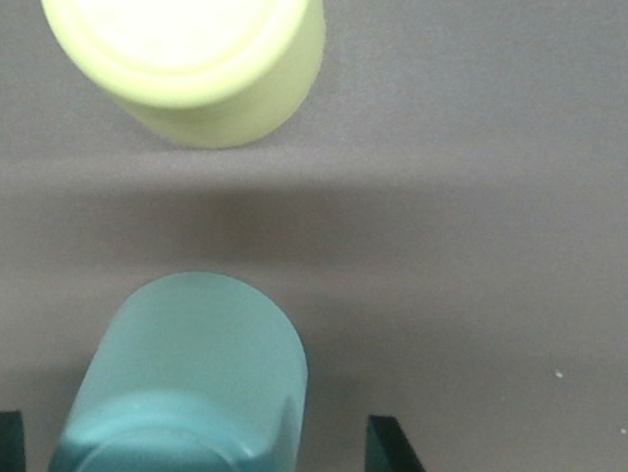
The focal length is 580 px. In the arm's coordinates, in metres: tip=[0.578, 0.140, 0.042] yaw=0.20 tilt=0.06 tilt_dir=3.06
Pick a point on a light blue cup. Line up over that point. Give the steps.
Light blue cup: at (173, 465)
Going straight down, the gripper lands at: (201, 430)
Gap right in the picture: about -0.002 m
Gap up in the picture: about 0.012 m (as if seen from straight overhead; perspective puts the point's pixel below the landing spot)
Picture right, in the arm's axes = (cos(yaw), sin(yaw)) = (cos(0.20), sin(0.20)) = (0.980, 0.199)
Picture up, in the arm's axes = (-sin(yaw), cos(yaw)) = (-0.199, 0.980)
Move = gap right * picture right + gap up * picture up = -0.002 * (0.980, 0.199) + 0.012 * (-0.199, 0.980) = (-0.004, 0.011) m
Target = tip + move = (0.578, 0.140) + (-0.004, 0.011) = (0.574, 0.151) m
Length of the move = sqrt((-0.004)^2 + 0.011^2) = 0.012 m
Lined up to begin with (within 0.02 m)? 0.012 < 0.02, so yes
